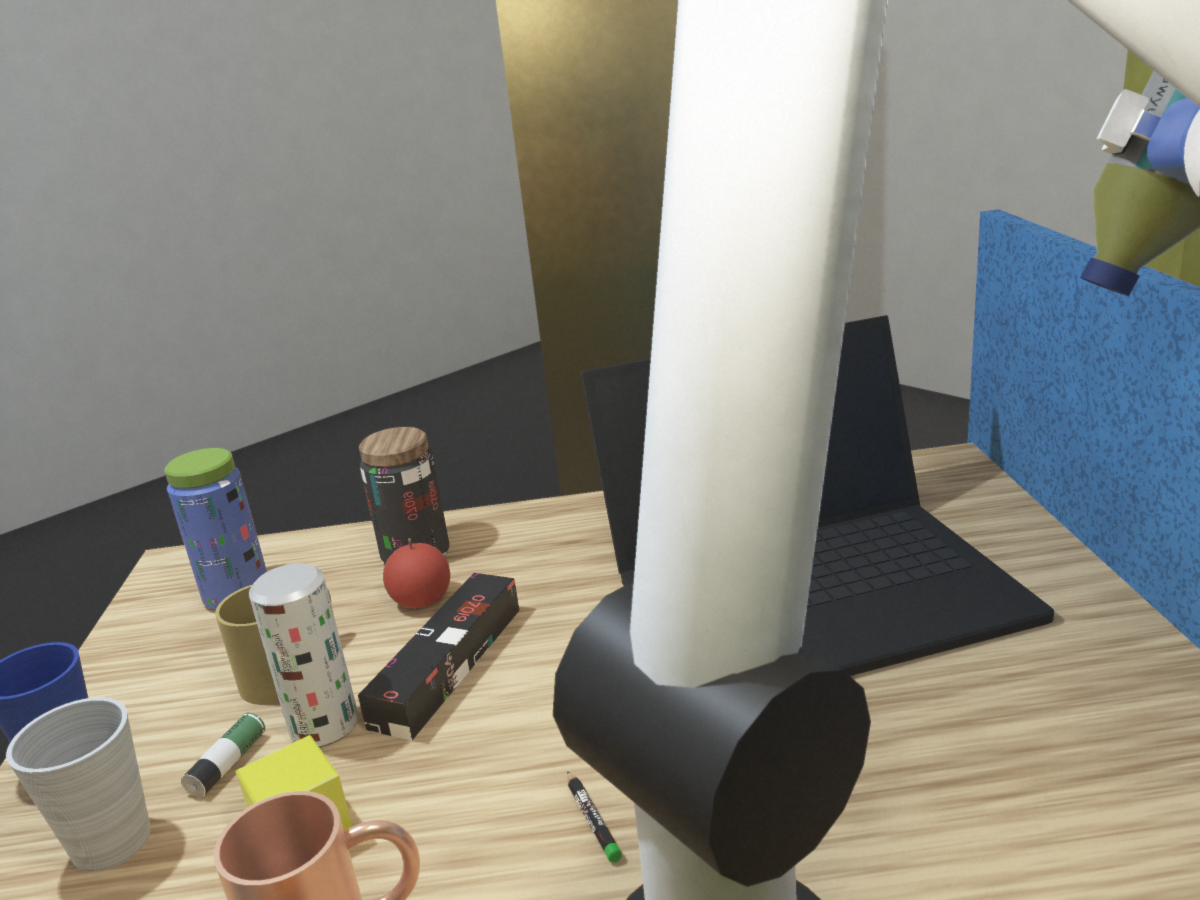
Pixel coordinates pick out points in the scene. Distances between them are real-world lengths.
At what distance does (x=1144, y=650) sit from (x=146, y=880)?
72.9 cm

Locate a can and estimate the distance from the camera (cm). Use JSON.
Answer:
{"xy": [304, 653], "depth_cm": 71.2}

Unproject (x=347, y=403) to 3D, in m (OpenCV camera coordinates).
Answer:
(-0.865, -0.159, 3.398)

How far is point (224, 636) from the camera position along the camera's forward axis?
0.787 meters

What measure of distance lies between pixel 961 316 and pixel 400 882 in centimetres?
265.2

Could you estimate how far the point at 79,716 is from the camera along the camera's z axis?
2.208 feet

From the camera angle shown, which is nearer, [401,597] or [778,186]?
[778,186]

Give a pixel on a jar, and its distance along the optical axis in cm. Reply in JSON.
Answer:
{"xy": [215, 523], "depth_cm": 90.2}

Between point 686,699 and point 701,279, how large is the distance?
17.0 centimetres

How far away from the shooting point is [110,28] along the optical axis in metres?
2.649

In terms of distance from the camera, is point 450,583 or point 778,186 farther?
point 450,583

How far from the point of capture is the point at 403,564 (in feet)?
2.909

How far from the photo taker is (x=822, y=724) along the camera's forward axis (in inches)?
16.37

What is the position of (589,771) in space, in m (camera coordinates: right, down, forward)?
(-0.007, 0.225, 0.696)

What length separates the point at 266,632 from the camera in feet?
2.318

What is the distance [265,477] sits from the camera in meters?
2.945

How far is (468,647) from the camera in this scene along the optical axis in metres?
0.811

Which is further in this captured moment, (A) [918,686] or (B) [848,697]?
(A) [918,686]

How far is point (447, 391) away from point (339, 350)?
39.1cm
